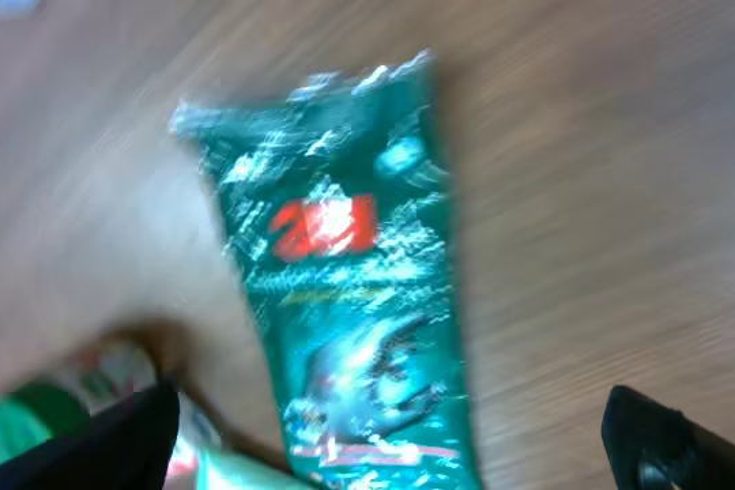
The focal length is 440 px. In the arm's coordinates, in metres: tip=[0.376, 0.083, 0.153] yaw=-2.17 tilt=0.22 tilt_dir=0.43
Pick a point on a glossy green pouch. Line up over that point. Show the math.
Glossy green pouch: pixel (323, 168)
Spot straight below the gripper: (446, 223)
Offset right in the image ≈ -0.067 m
Offset up in the image ≈ 0.027 m
Image right, in the arm's axes = (cos(yaw), sin(yaw)) = (cos(-2.17), sin(-2.17)) = (-0.564, -0.826)
Image up, in the arm's axes = (-sin(yaw), cos(yaw)) = (0.826, -0.564)
Move = offset right × image right + offset up × image up = -0.067 × (-0.564, -0.826) + 0.027 × (0.826, -0.564) = (0.060, 0.040) m
Target = tip + move = (0.376, 0.083) + (0.060, 0.040) = (0.436, 0.123) m
Length of the move = √(0.060² + 0.040²) = 0.072 m
Lined up before the move (within 0.02 m)? 0.072 ≥ 0.02, so no
